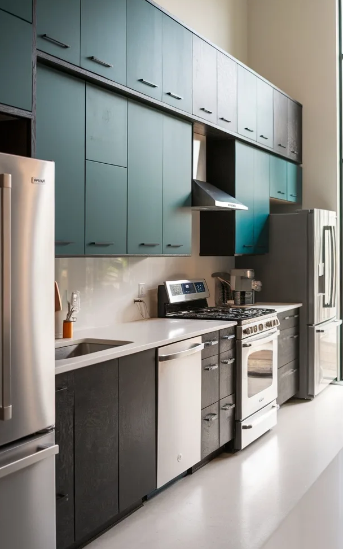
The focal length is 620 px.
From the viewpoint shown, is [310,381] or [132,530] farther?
[310,381]

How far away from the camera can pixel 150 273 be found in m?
4.46

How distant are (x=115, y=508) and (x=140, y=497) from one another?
239mm

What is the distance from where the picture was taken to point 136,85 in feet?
11.5

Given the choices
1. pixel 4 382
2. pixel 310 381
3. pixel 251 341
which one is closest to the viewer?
pixel 4 382

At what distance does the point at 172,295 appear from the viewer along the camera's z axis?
15.0 feet

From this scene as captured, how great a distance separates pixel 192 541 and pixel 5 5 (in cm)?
243

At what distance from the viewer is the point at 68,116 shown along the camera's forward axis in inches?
118

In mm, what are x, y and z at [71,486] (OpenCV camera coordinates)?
(-421, 891, 2635)

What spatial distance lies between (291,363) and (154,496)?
2333 millimetres

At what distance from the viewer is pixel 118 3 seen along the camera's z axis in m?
3.33

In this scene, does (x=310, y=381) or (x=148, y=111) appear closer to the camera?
(x=148, y=111)

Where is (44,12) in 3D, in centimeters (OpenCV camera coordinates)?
(-57, -119, 277)

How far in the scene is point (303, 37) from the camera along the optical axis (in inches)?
247

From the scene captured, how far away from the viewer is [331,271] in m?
5.93

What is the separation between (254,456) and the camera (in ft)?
13.5

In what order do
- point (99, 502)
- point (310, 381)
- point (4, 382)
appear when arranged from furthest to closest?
point (310, 381) > point (99, 502) > point (4, 382)

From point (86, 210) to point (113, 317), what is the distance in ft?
3.57

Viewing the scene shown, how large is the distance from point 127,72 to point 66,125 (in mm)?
643

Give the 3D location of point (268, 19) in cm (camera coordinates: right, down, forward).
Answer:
(102, -270, 641)

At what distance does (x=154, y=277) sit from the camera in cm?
452

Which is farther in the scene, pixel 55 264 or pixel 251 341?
pixel 251 341

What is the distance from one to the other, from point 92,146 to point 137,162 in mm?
484
